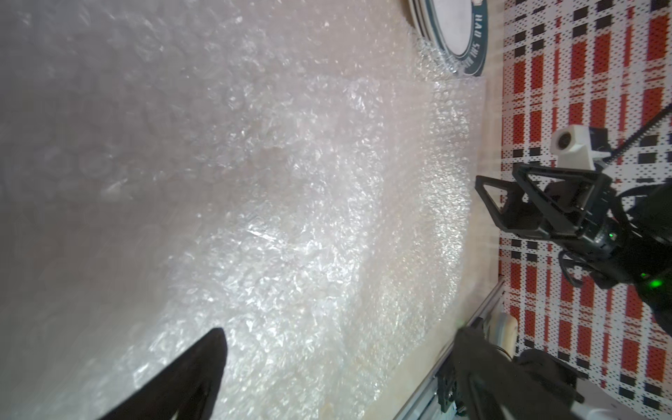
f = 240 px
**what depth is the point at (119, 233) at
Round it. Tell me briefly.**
The depth of the point at (119, 233) is 12 cm.

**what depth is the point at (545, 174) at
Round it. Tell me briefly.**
The depth of the point at (545, 174) is 26 cm.

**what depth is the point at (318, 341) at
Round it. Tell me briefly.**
The depth of the point at (318, 341) is 20 cm.

